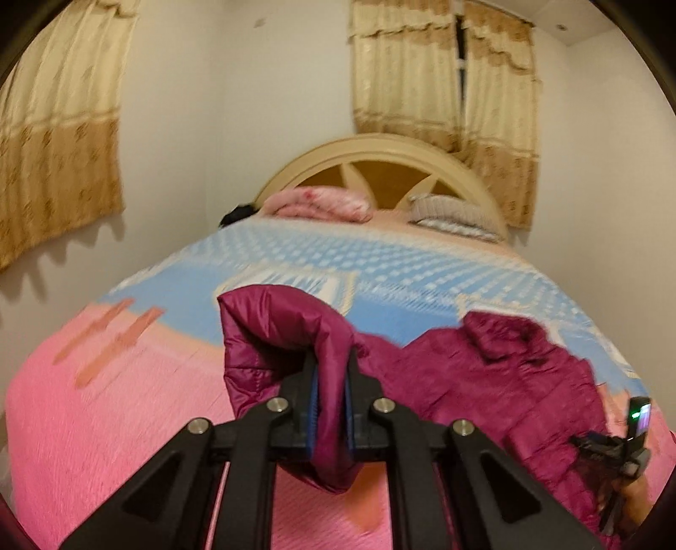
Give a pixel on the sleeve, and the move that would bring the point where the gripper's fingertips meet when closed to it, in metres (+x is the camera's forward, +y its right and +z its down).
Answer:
[275,330], offset (-0.022, -0.023, -0.017)

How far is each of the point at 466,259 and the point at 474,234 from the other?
1.576 ft

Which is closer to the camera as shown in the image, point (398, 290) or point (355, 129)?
point (398, 290)

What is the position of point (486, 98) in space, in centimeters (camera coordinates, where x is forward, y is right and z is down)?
(120.0, 110.8, -134.2)

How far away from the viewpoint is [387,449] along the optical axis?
0.06 meters

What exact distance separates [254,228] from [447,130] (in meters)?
1.42

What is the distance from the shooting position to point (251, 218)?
1268 mm

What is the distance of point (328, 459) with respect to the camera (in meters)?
0.08

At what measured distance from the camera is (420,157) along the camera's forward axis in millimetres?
1492

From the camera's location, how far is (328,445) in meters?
0.08

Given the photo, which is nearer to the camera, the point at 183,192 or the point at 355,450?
the point at 355,450

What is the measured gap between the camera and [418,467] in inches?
1.86

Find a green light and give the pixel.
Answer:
[635,414]

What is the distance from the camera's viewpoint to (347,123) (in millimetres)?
1544

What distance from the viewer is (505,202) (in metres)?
1.49

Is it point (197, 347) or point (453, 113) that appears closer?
point (197, 347)

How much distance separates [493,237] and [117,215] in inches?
86.88

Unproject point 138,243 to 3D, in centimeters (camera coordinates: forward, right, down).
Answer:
(128.1, -119.9, -28.5)

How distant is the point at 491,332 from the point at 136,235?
178.3 cm
